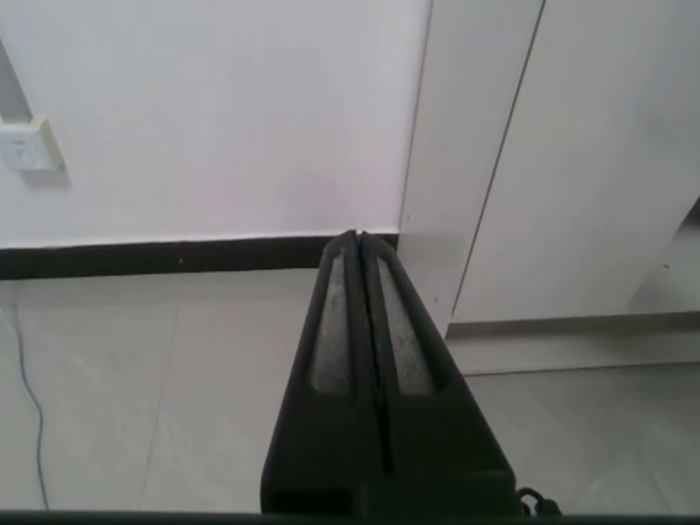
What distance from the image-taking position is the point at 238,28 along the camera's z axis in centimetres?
66.9

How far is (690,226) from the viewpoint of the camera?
2.973 ft

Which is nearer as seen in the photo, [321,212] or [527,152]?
[527,152]

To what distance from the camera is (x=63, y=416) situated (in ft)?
2.296

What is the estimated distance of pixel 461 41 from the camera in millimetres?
581

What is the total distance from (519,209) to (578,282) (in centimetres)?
18.4

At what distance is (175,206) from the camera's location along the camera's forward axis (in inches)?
32.49

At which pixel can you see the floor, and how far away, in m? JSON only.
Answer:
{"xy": [146, 394], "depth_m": 0.739}

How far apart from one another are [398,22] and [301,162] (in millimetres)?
264

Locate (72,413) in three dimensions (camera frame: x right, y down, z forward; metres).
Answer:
(-0.436, 0.237, 0.703)

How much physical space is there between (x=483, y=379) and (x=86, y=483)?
2.098 ft

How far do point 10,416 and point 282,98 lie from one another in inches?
25.67

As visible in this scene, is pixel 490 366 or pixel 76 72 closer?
pixel 76 72

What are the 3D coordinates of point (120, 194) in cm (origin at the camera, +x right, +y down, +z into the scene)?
(-40.0, -11.8, 79.3)

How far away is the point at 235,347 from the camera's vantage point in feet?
2.673

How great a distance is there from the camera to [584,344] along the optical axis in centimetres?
86.8

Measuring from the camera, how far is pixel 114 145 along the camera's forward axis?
0.739m

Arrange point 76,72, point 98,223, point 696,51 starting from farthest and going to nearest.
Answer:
point 98,223, point 76,72, point 696,51
